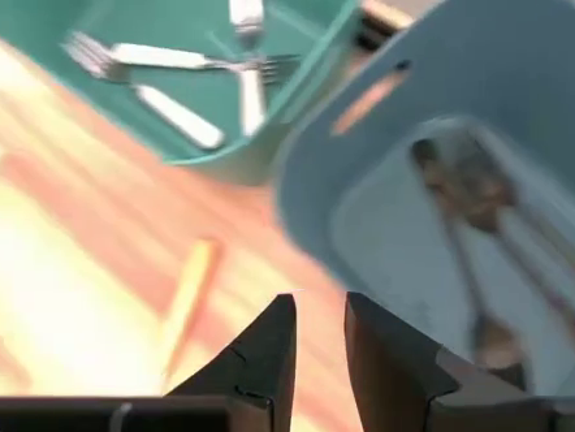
the fork at (89, 54) L-R distance from jaws - Left 18.7 centimeters.
axial distance tip to the fork at (89, 54) - 31.4 centimeters.
